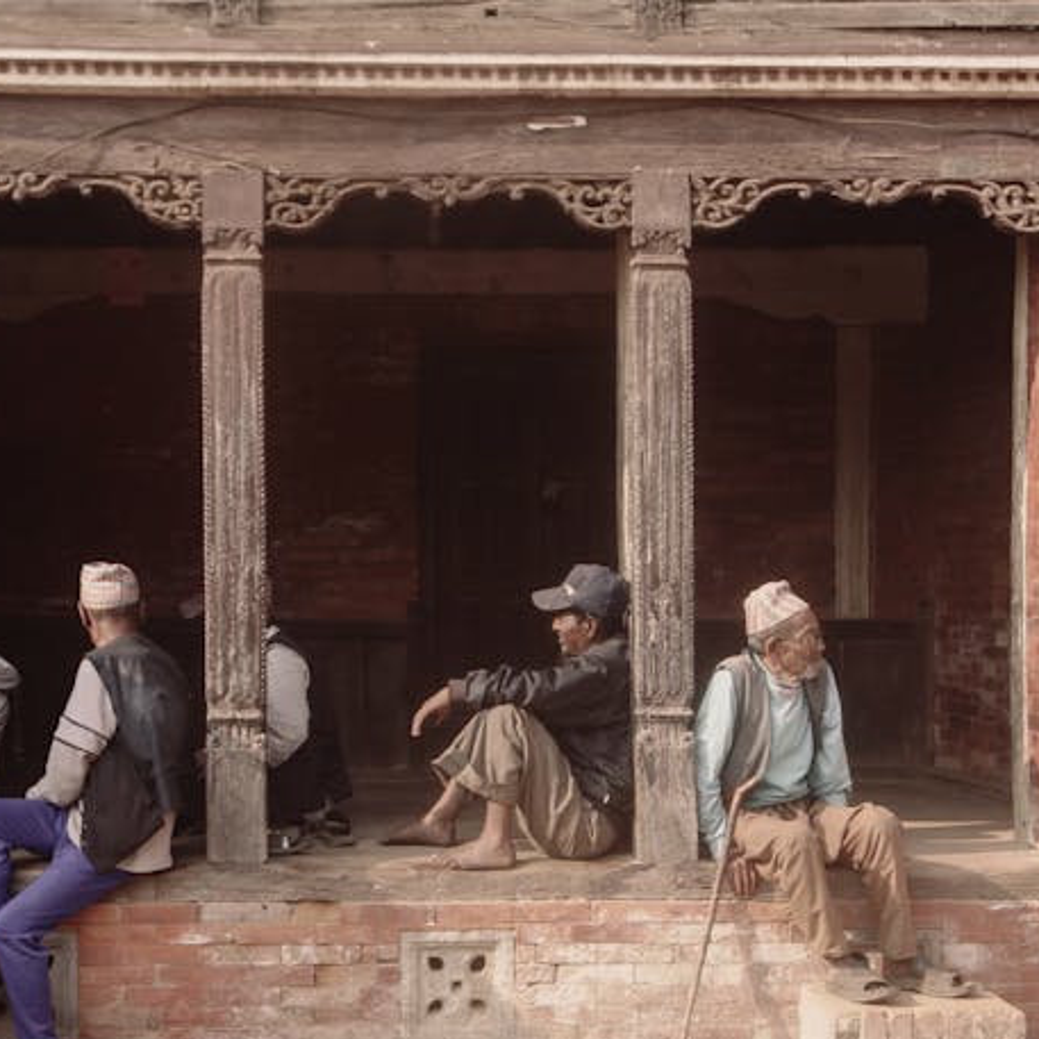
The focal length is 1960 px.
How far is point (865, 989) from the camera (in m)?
7.242
